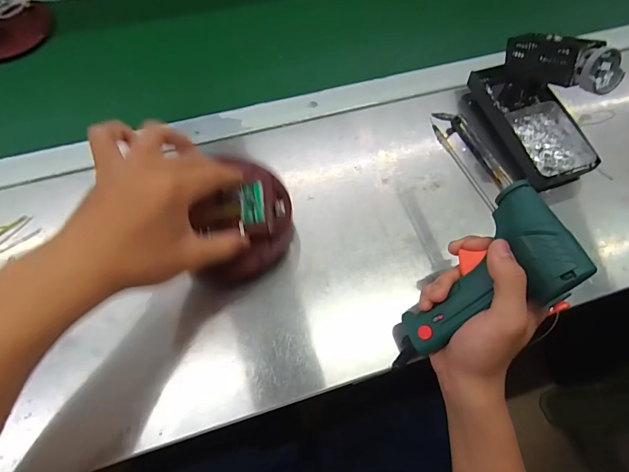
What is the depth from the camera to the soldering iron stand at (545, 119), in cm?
37.9
